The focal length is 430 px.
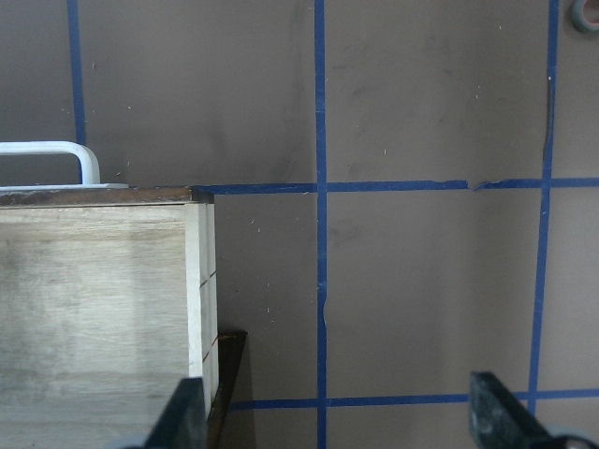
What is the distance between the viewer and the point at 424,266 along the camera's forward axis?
466mm

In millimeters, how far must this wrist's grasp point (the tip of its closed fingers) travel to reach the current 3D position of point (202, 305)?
160

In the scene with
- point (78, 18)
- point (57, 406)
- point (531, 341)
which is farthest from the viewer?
point (531, 341)

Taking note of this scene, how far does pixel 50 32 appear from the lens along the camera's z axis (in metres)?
0.423

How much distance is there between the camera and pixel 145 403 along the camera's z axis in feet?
1.122

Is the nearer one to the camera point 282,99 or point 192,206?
point 192,206

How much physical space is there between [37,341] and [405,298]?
1.132 ft

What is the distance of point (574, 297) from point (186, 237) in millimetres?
425

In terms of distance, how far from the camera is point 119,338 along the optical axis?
0.339 meters

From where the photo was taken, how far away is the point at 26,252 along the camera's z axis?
1.093ft

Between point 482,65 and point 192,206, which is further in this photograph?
point 482,65

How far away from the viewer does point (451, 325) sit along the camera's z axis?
475mm

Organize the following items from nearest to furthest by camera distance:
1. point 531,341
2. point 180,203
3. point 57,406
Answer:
point 180,203 → point 57,406 → point 531,341

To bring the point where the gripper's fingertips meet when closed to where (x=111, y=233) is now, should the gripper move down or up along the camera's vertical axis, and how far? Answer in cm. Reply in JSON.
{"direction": "up", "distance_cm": 5.2}

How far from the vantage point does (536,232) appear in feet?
1.523

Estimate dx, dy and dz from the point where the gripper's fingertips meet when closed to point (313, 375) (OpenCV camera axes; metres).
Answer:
(0.002, 0.107, 0.318)

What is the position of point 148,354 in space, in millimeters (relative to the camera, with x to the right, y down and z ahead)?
(-119, 100, 340)

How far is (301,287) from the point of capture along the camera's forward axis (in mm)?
465

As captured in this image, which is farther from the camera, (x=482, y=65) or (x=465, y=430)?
(x=465, y=430)

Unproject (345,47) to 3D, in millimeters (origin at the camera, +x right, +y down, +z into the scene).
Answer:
(45, -179, 433)

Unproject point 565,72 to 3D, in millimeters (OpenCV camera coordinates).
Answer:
(271, -158, 442)

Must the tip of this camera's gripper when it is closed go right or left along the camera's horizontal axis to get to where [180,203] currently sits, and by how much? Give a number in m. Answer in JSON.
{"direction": "left", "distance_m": 0.090}

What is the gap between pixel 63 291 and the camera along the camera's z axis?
1.101 feet

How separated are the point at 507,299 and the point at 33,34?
1.835 feet

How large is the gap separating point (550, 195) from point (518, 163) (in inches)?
1.95

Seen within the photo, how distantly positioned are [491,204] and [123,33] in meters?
0.413

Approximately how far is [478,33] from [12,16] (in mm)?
460
